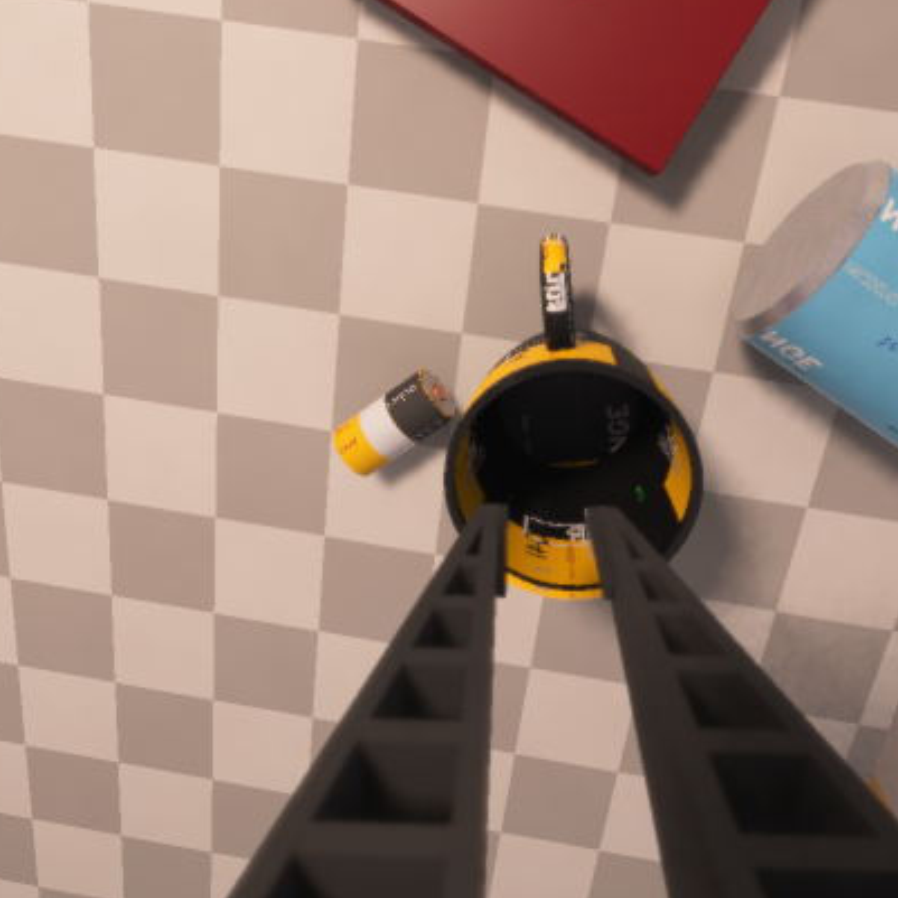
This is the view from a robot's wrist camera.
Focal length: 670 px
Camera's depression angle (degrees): 67 degrees
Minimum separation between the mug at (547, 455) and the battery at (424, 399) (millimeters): 15 millimetres
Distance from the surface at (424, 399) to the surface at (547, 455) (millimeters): 64 millimetres
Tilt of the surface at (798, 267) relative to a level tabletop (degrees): 89 degrees
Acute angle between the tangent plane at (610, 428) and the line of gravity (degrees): 90 degrees
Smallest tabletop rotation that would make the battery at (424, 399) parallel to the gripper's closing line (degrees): 37 degrees
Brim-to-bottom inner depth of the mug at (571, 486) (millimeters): 92 millimetres
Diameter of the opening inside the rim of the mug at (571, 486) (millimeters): 75 millimetres
